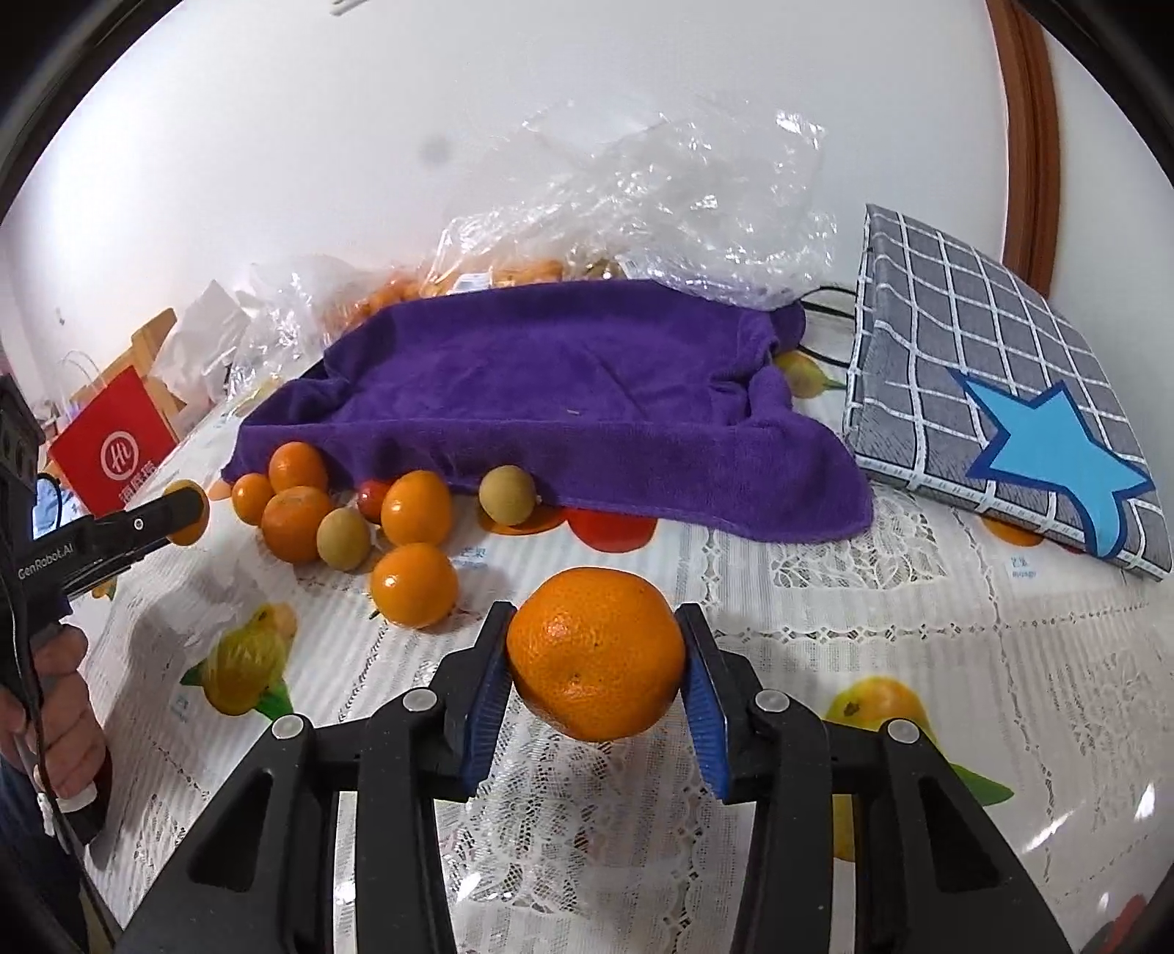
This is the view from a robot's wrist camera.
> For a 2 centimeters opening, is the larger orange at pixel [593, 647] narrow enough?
No.
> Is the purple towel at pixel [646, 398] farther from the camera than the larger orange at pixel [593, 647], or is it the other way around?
The purple towel.
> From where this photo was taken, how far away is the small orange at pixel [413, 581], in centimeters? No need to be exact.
Approximately 15 centimeters.
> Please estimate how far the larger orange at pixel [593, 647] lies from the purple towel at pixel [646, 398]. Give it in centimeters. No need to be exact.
Approximately 18 centimeters.
